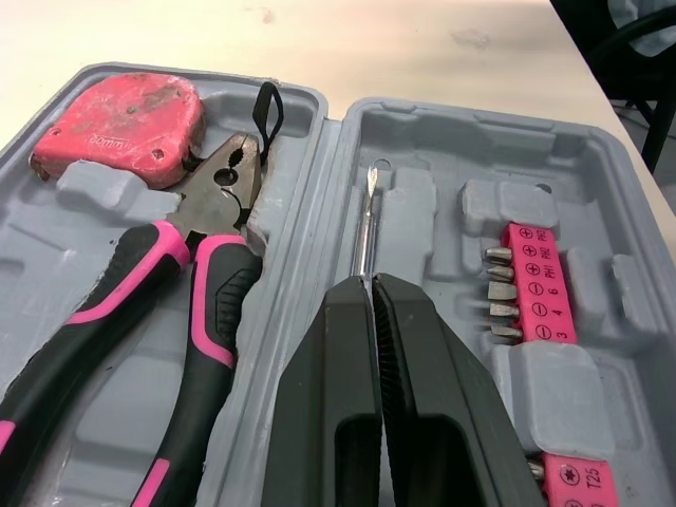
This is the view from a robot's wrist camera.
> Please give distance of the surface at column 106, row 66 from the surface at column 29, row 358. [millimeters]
The distance separating the surface at column 106, row 66 and the surface at column 29, row 358 is roughly 141 millimetres.
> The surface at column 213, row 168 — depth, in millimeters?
The surface at column 213, row 168 appears at a camera distance of 160 millimetres.
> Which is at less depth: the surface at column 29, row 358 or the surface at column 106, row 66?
Of the surface at column 106, row 66 and the surface at column 29, row 358, the one nearer the lens is the surface at column 29, row 358.
